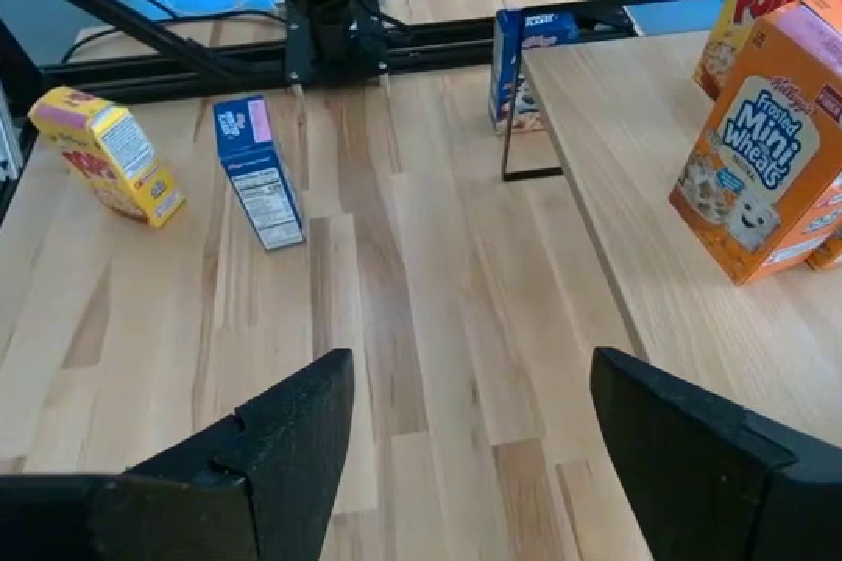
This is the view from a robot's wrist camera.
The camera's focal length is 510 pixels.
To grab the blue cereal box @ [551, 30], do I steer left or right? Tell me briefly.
The blue cereal box @ [551, 30]? right.

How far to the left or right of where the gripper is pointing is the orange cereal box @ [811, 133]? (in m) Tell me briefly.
That's 0.150 m to the right.

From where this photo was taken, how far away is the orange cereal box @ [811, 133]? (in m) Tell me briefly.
Roughly 0.211 m from the viewpoint.

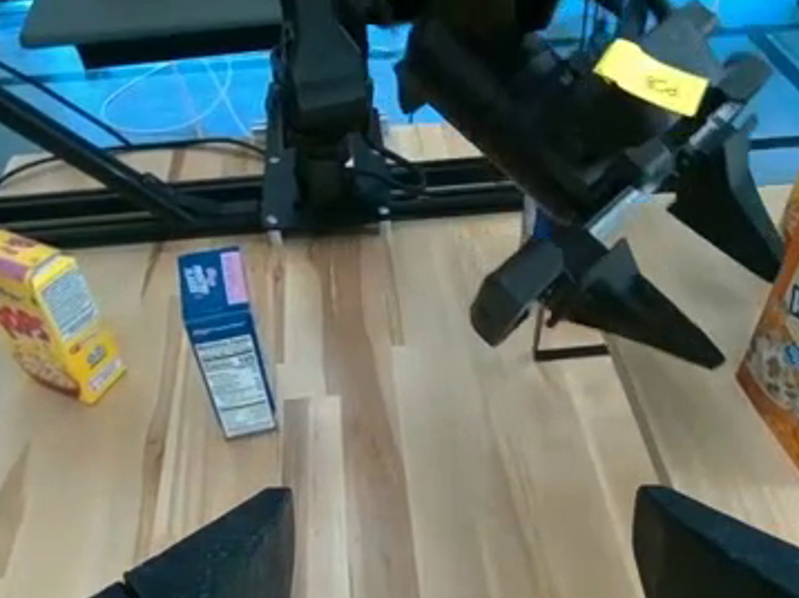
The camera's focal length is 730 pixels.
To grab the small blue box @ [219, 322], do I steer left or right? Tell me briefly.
The small blue box @ [219, 322]? left.

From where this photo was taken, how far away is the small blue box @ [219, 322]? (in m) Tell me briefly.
Roughly 0.458 m from the viewpoint.

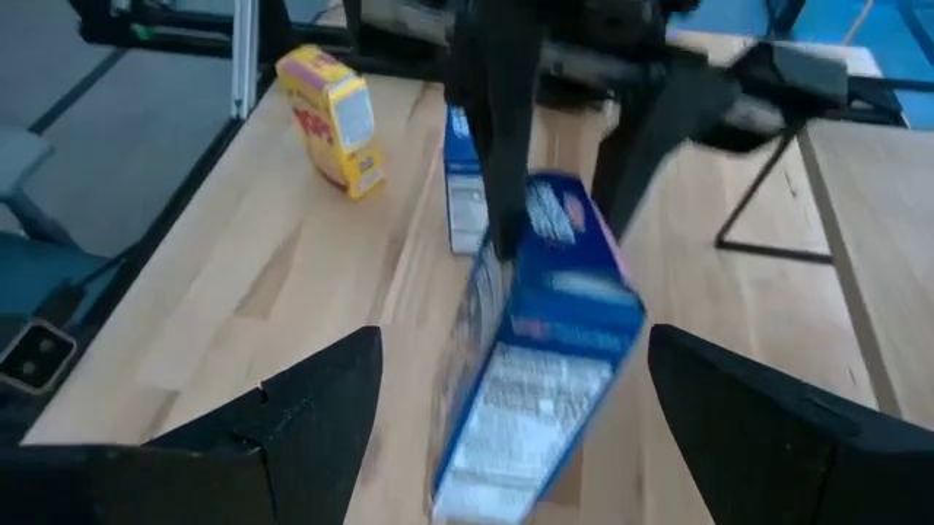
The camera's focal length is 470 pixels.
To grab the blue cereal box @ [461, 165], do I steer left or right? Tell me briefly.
The blue cereal box @ [461, 165]? left.

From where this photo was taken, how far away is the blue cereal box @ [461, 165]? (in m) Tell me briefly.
Roughly 0.350 m from the viewpoint.

